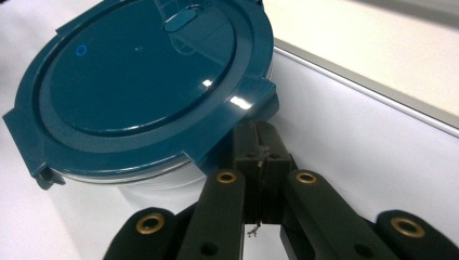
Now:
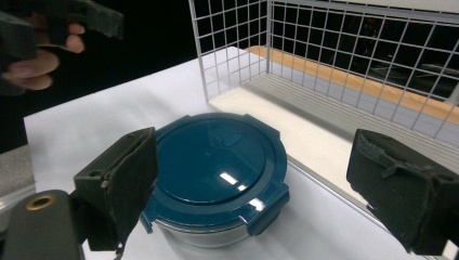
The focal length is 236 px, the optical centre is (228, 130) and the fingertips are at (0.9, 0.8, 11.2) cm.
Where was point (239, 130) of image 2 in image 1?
[193, 3]
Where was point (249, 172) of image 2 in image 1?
[209, 66]
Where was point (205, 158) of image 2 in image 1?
[134, 57]
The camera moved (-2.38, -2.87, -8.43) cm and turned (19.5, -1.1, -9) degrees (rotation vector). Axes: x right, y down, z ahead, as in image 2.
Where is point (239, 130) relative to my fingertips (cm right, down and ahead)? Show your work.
In image 1: (193, 3)
Lens distortion: small
Without the rotation = (193, 3) rotated by (-19.5, 1.1, 9) degrees = (213, 90)
Disparity in y = 90 − 130 = -40 px
Pixels from centre = 90 − 130 = -40 px
Depth = (focal length × move down − pixels from centre × move ahead) ÷ disparity = (236 × (-2.87) − (-40) × (-8.43)) ÷ (-40) = (-677.32 − 337.2) ÷ (-40) = -1014.52 ÷ (-40) = 25.4 cm
Right of the camera = (x − centre x) × depth ÷ focal length = (239 − 228) × 25.4 ÷ 236 = 1.2 cm
Down from the camera = (y − centre y) × depth ÷ focal length = (130 − 130) × 25.4 ÷ 236 = 0.0 cm
Offset = (right, down, depth) − fingertips = (1.2, 0.0, 25.4) − (0.9, 0.8, 11.2) = (0.3, -0.8, 14.2) cm
Between the fingers? no
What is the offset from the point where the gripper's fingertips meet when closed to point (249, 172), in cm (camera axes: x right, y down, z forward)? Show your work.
In image 1: (209, 66)
Lens distortion: small
Without the rotation = (209, 66) rotated by (-19.5, 1.1, 9) degrees = (218, 146)
Disparity in x = 218 − 249 = -31 px
Pixels from centre = 218 − 228 = -10 px
Depth = (focal length × move right − pixels from centre × move ahead) ÷ disparity = (236 × (-2.38) − (-10) × (-8.43)) ÷ (-31) = (-561.68 − 84.3) ÷ (-31) = -645.98 ÷ (-31) = 20.8 cm
Right of the camera = (x − centre x) × depth ÷ focal length = (249 − 228) × 20.8 ÷ 236 = 1.9 cm
Down from the camera = (y − centre y) × depth ÷ focal length = (172 − 130) × 20.8 ÷ 236 = 3.7 cm
Offset = (right, down, depth) − fingertips = (1.9, 3.7, 20.8) − (0.9, 0.8, 11.2) = (1.0, 2.9, 9.6) cm
Between the fingers? no
